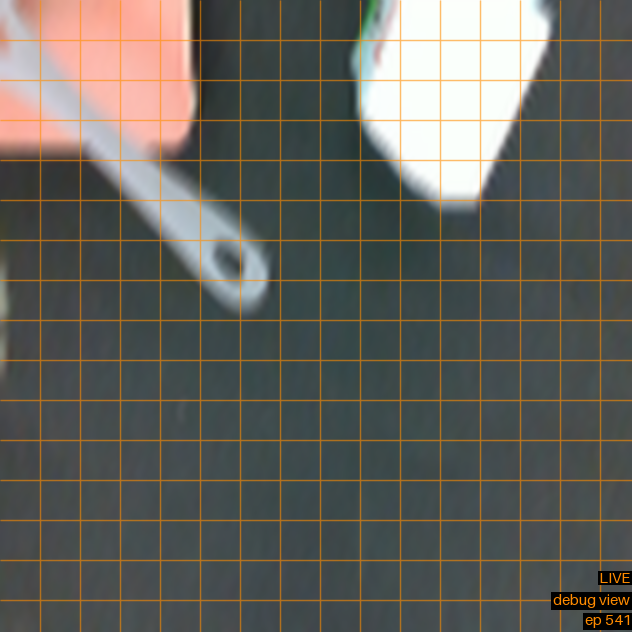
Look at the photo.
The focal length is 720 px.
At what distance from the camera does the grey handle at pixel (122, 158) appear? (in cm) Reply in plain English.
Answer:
Depth: 21.1 cm.
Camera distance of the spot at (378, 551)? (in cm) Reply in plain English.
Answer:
I'd say 34.9 cm.
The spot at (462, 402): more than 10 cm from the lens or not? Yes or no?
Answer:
yes
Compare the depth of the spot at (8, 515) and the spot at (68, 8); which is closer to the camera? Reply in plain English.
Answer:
That would be the spot at (68, 8).
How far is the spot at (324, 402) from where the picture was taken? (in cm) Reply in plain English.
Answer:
The spot at (324, 402) sits about 32.2 cm away.
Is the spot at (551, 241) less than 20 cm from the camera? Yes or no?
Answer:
no
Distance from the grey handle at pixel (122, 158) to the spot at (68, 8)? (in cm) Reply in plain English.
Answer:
That's roughly 5.1 cm.
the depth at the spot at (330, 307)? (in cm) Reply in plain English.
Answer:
Depth: 30.7 cm.
